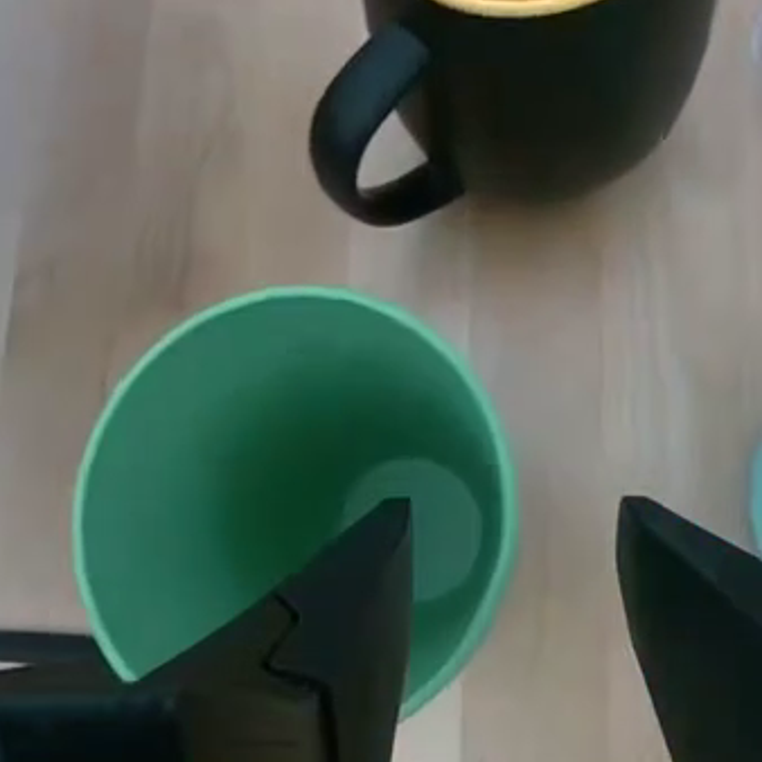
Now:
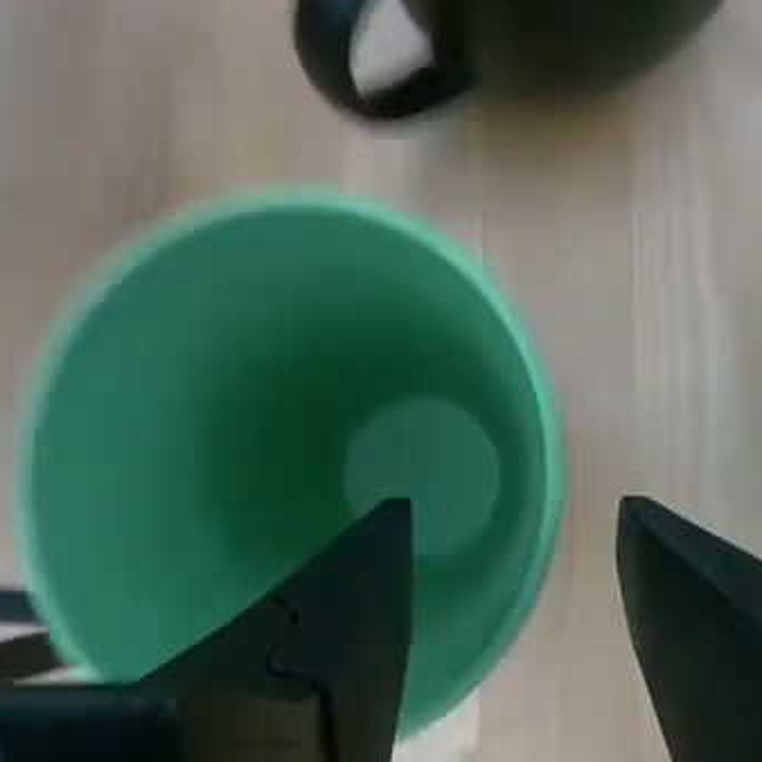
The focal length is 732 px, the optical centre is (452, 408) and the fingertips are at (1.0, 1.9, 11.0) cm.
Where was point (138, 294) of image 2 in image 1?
[173, 365]
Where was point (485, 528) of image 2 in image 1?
[466, 578]
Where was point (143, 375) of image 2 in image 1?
[180, 441]
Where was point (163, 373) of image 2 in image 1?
[196, 440]
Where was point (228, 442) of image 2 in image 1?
[244, 500]
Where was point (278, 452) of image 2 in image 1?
[284, 510]
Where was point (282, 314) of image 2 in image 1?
[294, 394]
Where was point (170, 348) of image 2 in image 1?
[202, 420]
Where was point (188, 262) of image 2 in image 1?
[216, 339]
